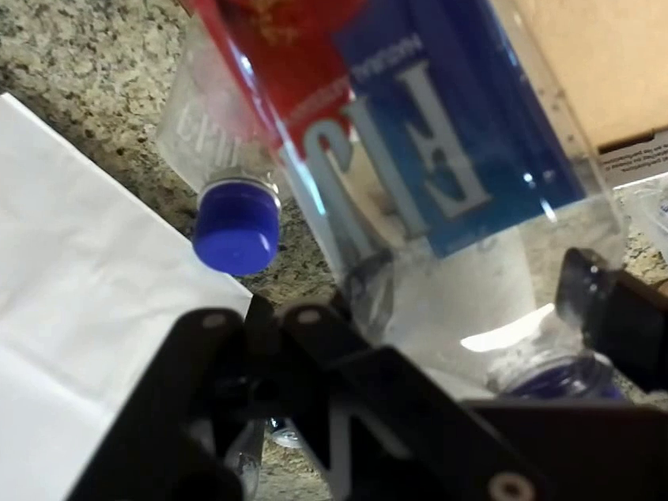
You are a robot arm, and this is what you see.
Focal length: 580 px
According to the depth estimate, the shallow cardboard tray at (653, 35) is 0.38 m from the camera.
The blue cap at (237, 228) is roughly 0.03 m across.
